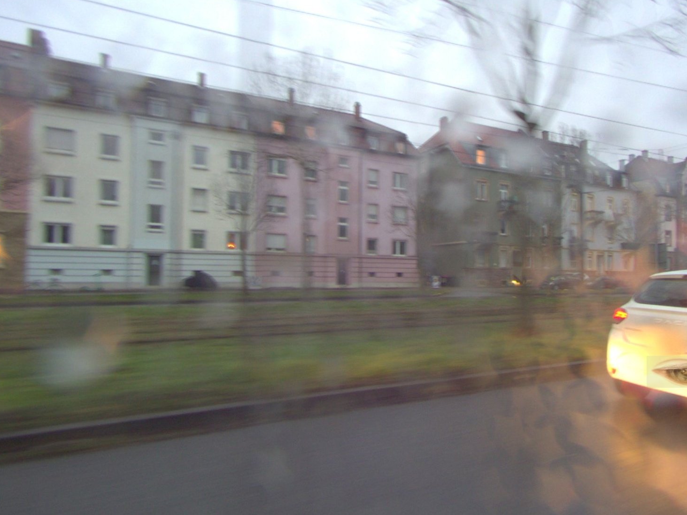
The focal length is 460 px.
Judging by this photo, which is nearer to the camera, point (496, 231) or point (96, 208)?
point (96, 208)

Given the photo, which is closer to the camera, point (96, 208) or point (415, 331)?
point (415, 331)

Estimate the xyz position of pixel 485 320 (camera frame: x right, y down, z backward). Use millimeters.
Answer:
(3606, 1534, -11439)

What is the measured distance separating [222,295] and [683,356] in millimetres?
26357

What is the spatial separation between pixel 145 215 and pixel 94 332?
26.8 meters

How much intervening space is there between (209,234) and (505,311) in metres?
27.4

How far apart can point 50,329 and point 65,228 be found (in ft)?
107

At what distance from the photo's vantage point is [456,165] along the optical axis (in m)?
48.0

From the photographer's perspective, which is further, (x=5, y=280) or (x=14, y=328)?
(x=5, y=280)

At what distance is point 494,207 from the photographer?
48752mm

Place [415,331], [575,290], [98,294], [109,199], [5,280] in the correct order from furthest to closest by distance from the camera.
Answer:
[109,199], [5,280], [98,294], [575,290], [415,331]

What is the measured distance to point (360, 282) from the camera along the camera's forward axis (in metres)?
41.9

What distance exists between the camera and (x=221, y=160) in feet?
122

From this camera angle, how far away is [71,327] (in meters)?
10.8

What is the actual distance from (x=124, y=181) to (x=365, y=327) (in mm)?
29743

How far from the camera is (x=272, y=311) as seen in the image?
14617mm

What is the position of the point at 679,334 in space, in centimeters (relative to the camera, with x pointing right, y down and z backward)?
(296, 65, -388)

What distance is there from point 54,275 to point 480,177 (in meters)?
38.5

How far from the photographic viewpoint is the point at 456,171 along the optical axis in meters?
47.8

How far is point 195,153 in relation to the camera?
133 ft

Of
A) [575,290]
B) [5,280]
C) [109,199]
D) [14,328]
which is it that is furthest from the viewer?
[109,199]

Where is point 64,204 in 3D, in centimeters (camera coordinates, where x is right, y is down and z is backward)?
(-1885, -346, -3282)

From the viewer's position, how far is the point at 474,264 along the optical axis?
47.4 m
